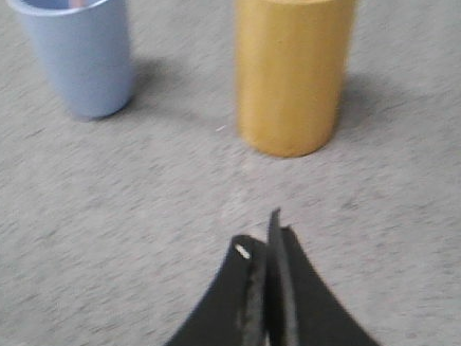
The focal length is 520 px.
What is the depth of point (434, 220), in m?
0.352
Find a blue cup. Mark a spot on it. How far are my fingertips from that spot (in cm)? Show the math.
Where the fingertips would meet: pixel (268, 272), depth ≈ 11.7 cm
Blue cup: pixel (83, 47), depth ≈ 36.4 cm
Ahead = object depth - fingertip depth = 36.4 - 11.7 = 24.7 cm
Right of the fingertips ≈ -12.3 cm
Down from the fingertips ≈ -8.9 cm
Straight-line distance = √(ahead² + right² + down²) = √(24.7² + (-12.3)² + (-8.9)²) = 29.0 cm
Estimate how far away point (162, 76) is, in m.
0.463
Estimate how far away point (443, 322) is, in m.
0.300
